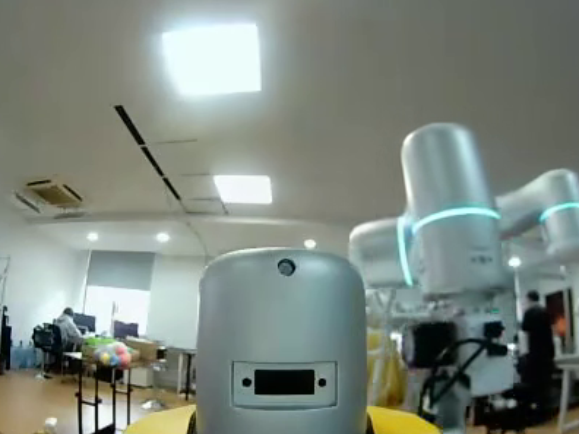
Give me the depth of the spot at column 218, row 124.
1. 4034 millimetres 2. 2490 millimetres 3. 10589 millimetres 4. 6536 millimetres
2
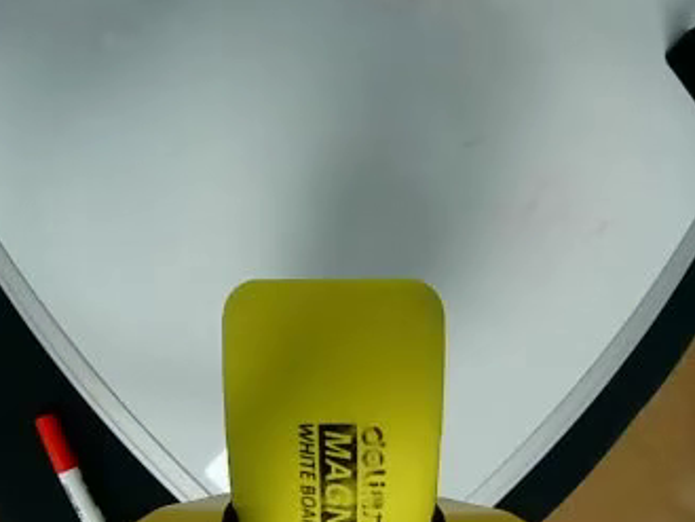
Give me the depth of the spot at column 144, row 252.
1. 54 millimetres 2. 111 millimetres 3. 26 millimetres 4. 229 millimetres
4
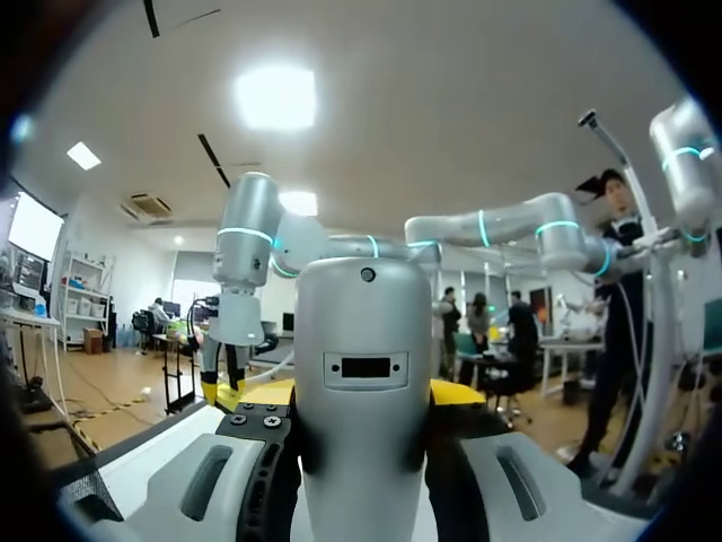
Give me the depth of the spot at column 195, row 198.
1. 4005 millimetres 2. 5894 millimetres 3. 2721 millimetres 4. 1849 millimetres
3
